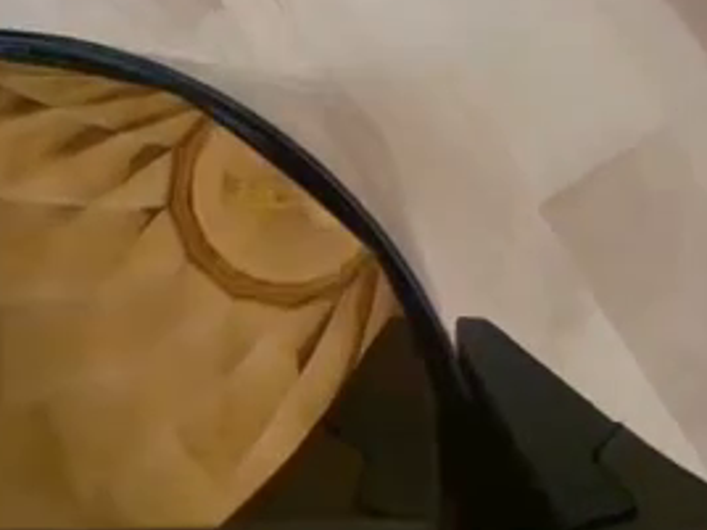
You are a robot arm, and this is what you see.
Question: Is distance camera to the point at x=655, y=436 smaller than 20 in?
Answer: Yes.

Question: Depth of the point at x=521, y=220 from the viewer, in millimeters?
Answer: It's roughly 268 mm from the lens.

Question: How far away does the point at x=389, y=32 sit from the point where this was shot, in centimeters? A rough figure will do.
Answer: 26 cm, roughly.

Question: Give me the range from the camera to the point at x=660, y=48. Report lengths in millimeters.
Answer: The camera is 252 mm from the point at x=660, y=48.

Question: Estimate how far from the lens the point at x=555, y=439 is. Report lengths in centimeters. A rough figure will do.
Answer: Looks like 7 cm.

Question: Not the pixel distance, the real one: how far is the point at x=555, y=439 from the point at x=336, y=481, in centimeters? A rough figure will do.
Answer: Close to 2 cm.

